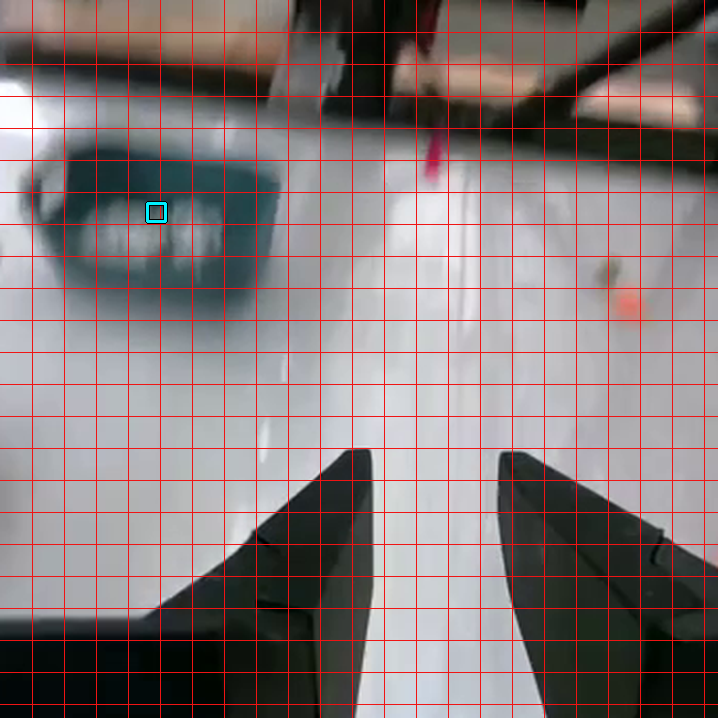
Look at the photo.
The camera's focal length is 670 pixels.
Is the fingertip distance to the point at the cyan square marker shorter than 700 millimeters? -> Yes.
